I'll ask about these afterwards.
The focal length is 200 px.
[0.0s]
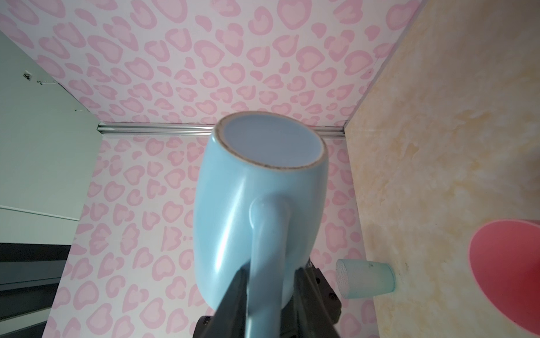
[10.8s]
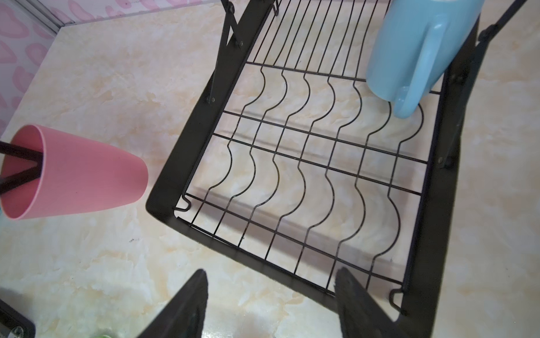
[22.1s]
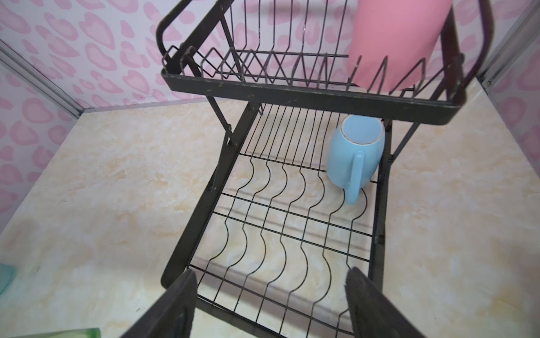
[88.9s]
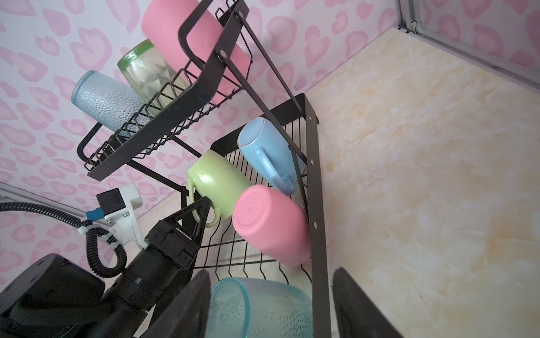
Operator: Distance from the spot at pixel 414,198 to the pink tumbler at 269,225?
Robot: 188 millimeters
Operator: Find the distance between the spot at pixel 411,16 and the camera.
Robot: 429 millimeters
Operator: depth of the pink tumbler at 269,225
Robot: 209 millimeters
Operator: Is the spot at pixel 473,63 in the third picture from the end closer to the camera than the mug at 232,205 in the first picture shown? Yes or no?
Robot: no
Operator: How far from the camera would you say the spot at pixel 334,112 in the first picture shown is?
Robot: 704 millimeters
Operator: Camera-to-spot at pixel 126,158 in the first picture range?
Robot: 742 millimeters
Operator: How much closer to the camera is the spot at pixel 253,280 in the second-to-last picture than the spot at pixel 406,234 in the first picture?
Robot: 101 millimeters
